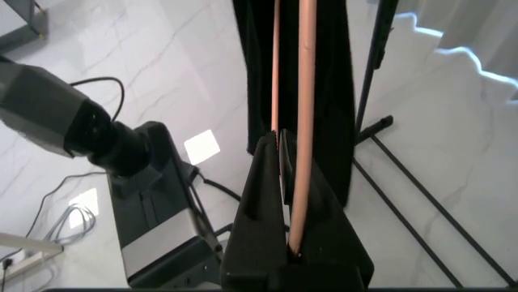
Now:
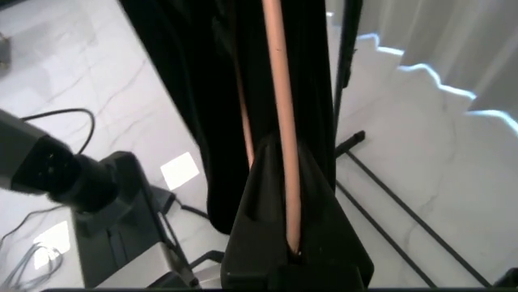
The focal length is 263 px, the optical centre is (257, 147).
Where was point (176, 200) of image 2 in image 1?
[199, 174]
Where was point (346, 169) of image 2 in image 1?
[370, 154]
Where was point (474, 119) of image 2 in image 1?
[515, 109]
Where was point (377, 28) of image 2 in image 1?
[416, 8]
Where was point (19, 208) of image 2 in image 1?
[59, 171]
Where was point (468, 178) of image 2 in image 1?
[501, 172]
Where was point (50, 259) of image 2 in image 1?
[85, 220]
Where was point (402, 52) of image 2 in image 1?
[441, 34]
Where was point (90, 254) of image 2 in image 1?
[124, 214]
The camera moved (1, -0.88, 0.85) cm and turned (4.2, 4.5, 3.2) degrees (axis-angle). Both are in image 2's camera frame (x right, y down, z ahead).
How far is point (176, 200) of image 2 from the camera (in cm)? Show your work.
Same point in image 1: (199, 174)
Lens distortion: small
With the camera's turn undone = (199, 174) rotated by (-4.2, -4.5, -3.2) degrees = (178, 198)
Shift in x = 178 - 176 = 2 px, too small to triangulate
Depth: about 119.3 cm
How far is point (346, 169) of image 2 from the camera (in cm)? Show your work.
Same point in image 1: (370, 154)
Lens distortion: small
With the camera's turn undone = (370, 154) rotated by (-4.2, -4.5, -3.2) degrees = (347, 167)
Shift in y = 167 - 169 = -2 px, too small to triangulate
Depth: about 117.1 cm
